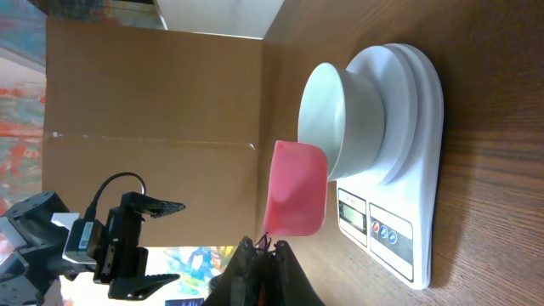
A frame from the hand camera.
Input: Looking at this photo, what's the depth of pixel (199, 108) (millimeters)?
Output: Depth: 1050 millimeters.
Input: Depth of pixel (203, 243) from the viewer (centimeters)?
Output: 108.0 centimeters or so.
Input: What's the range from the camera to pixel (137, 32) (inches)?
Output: I'd say 39.4 inches.
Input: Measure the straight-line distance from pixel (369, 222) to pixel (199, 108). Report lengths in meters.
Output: roughly 0.874 meters
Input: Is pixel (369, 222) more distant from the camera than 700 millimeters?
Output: no
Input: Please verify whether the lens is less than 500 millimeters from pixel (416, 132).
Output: yes
